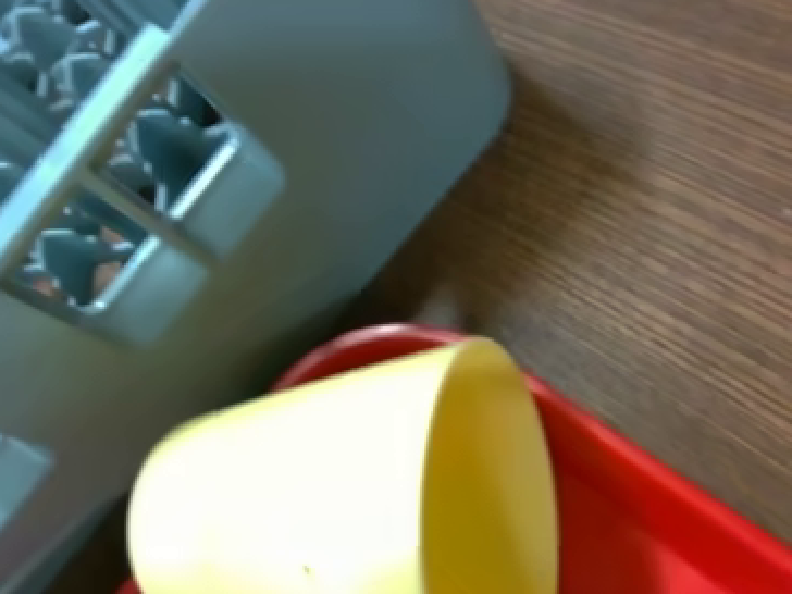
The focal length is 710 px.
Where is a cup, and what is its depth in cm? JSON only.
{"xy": [344, 560], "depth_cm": 12.4}
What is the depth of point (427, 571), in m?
0.117
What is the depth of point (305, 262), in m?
0.198
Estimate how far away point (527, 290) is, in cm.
20.1
